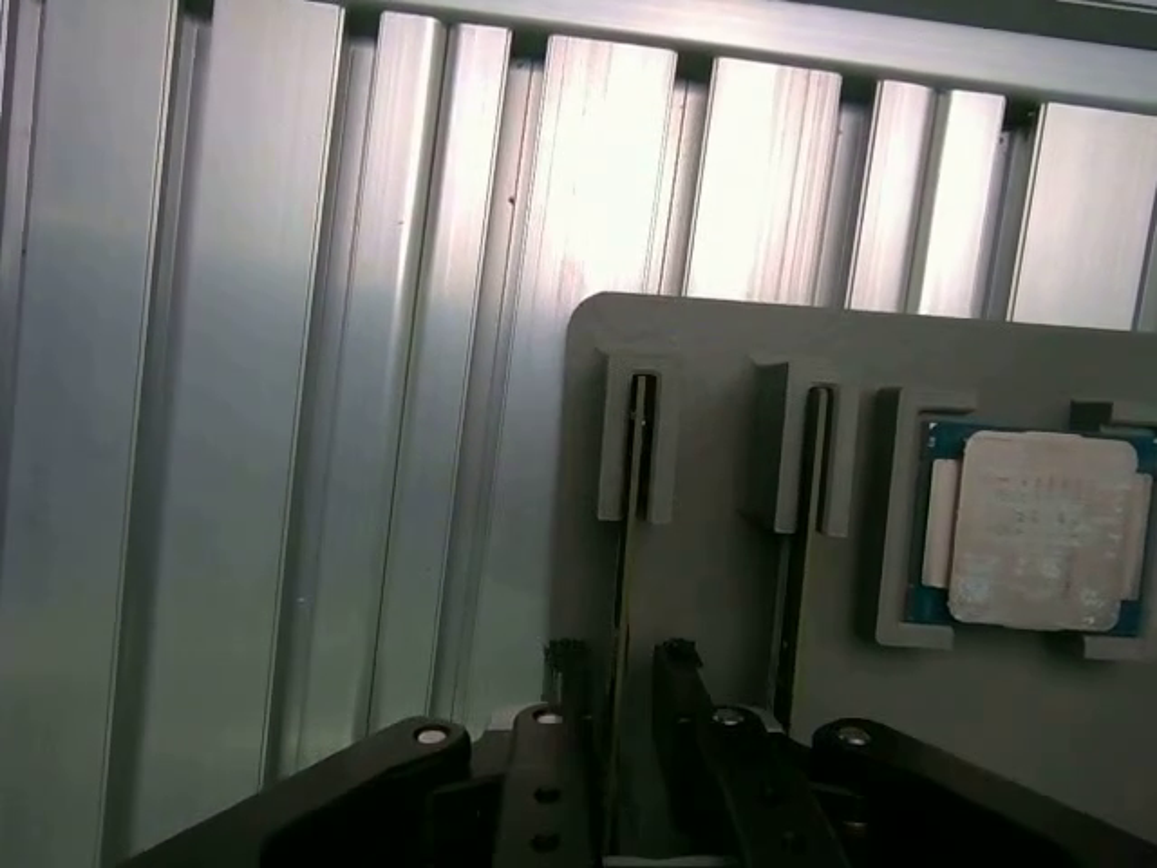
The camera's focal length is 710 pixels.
**Could you tell me whether the processor chip located at (x=1040, y=527) would fit into a gap 8.9 centimetres wide? (yes/no)**
Yes

**Tell me how far into the scene the grey holder located at (x=707, y=362) sits, measured from the camera.**
16.6 centimetres

**How far from the camera would you say the ram located at (x=626, y=554) is?**
15.1 centimetres

